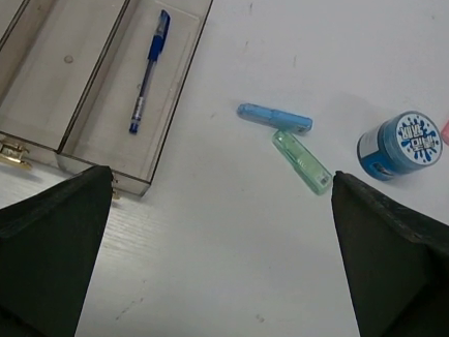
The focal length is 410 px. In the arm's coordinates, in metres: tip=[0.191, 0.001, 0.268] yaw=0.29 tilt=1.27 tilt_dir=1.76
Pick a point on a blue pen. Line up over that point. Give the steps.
Blue pen: at (158, 40)
Where the gripper would land: (140, 245)
Offset right in the image ≈ -0.003 m
Offset up in the image ≈ 0.215 m
Image right, in the arm's axes = (cos(yaw), sin(yaw)) = (cos(0.29), sin(0.29)) = (0.958, 0.286)
Image up, in the arm's axes = (-sin(yaw), cos(yaw)) = (-0.286, 0.958)
Move = offset right × image right + offset up × image up = -0.003 × (0.958, 0.286) + 0.215 × (-0.286, 0.958) = (-0.064, 0.205) m
New position = tip + move = (0.191, 0.001) + (-0.064, 0.205) = (0.127, 0.206) m
Distance to move = √((-0.064)² + 0.205²) = 0.215 m
Lined up already (within 0.02 m)? 0.215 ≥ 0.02, so no
